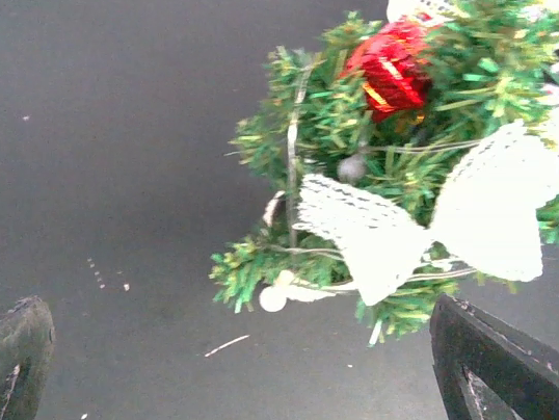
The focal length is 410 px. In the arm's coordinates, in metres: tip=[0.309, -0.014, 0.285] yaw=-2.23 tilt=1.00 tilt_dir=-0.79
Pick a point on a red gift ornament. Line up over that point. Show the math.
Red gift ornament: pixel (398, 83)
Spot straight below the gripper: (176, 392)
Error right in the picture ≈ 0.077 m
Error up in the picture ≈ 0.116 m
Picture right, in the arm's axes = (cos(yaw), sin(yaw)) = (cos(-2.23), sin(-2.23)) = (-0.612, -0.790)
Picture up, in the arm's axes = (-sin(yaw), cos(yaw)) = (0.790, -0.612)
Move = error right · picture right + error up · picture up = 0.077 · (-0.612, -0.790) + 0.116 · (0.790, -0.612) = (0.045, -0.132) m
Goal = tip + move = (0.309, -0.014) + (0.045, -0.132) = (0.354, -0.146) m
Distance to move = √(0.045² + (-0.132)²) = 0.139 m
Lined up already (within 0.02 m)? 0.139 ≥ 0.02, so no
